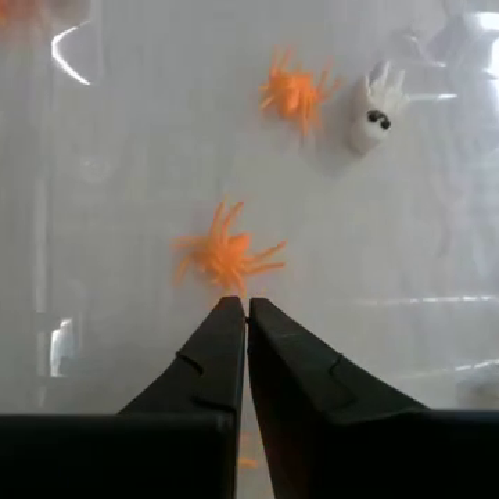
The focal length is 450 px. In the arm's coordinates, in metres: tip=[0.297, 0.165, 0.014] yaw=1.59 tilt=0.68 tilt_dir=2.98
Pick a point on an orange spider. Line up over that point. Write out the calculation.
Orange spider: at (232, 282)
Spot straight below the gripper: (235, 334)
Offset right in the picture ≈ -0.001 m
Offset up in the picture ≈ 0.016 m
Picture right, in the arm's axes = (cos(yaw), sin(yaw)) = (cos(1.59), sin(1.59)) = (-0.019, 1.000)
Picture up, in the arm's axes = (-sin(yaw), cos(yaw)) = (-1.000, -0.019)
Move = offset right × picture right + offset up × picture up = -0.001 × (-0.019, 1.000) + 0.016 × (-1.000, -0.019) = (-0.016, -0.001) m
New position = tip + move = (0.297, 0.165) + (-0.016, -0.001) = (0.281, 0.164) m
Length of the move = √((-0.016)² + (-0.001)²) = 0.016 m
Lined up before moving (within 0.02 m)? 0.016 < 0.02, so yes
